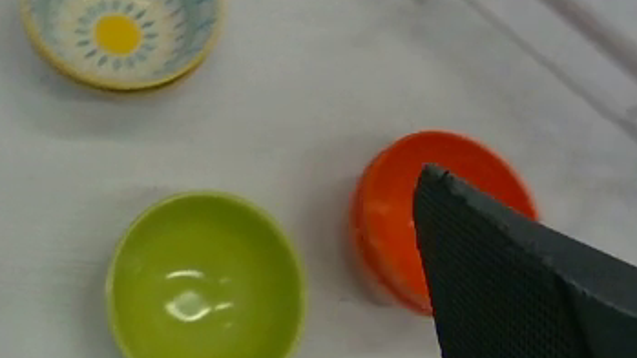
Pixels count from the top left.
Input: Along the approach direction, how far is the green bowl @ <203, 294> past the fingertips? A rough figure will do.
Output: roughly 111 millimetres
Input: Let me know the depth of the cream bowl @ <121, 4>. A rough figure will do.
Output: roughly 478 millimetres
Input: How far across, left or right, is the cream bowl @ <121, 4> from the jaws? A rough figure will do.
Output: left 62 millimetres
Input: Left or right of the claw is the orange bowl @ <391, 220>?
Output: right
